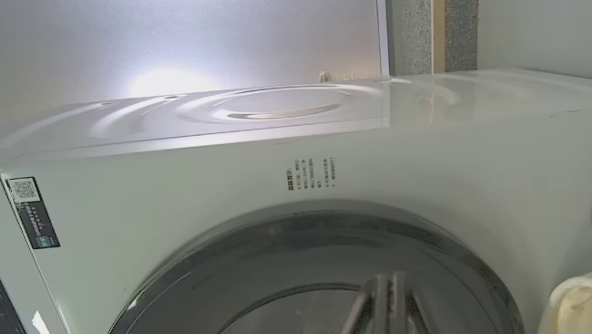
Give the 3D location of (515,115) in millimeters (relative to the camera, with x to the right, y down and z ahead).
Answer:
(206, -51, 405)

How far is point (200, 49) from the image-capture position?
51.16 inches

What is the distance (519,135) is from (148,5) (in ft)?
3.606

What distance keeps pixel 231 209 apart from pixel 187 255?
58 millimetres

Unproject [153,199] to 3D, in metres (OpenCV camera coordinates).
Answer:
(-0.127, 0.031, 0.444)

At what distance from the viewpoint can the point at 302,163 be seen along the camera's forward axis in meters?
0.427

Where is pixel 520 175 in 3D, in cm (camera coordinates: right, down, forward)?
(21.9, 0.6, 41.4)

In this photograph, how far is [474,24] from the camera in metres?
1.022

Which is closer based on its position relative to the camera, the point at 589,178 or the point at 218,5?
the point at 589,178

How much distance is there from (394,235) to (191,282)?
184mm

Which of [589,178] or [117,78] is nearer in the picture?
[589,178]

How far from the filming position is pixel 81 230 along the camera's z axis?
0.456m

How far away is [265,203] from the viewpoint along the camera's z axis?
438 mm

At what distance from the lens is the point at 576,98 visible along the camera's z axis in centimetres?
44.4

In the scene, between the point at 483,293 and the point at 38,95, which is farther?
the point at 38,95

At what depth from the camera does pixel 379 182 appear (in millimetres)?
425

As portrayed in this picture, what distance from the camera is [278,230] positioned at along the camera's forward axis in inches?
15.67

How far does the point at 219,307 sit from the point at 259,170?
0.441ft

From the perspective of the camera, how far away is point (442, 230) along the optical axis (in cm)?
41.5

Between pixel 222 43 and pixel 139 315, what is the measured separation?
982mm

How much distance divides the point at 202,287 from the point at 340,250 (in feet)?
0.416
